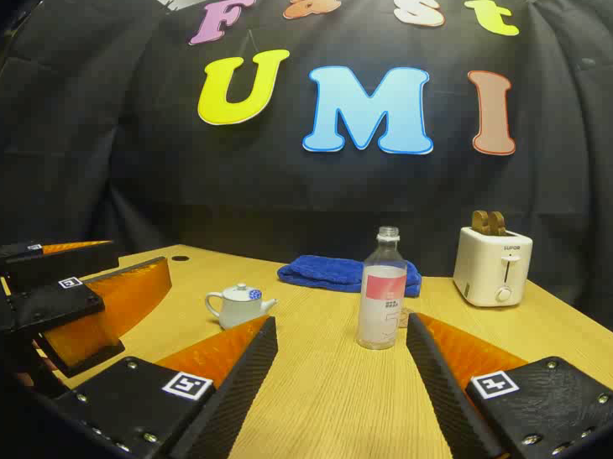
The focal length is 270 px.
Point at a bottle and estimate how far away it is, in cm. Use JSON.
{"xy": [383, 266], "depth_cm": 31.2}
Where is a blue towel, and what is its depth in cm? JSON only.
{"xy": [319, 272], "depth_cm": 58.0}
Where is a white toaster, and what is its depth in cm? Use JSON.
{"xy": [491, 255], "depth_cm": 43.0}
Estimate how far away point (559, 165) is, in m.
0.632
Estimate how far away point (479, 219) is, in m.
0.531
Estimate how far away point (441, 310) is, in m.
0.449
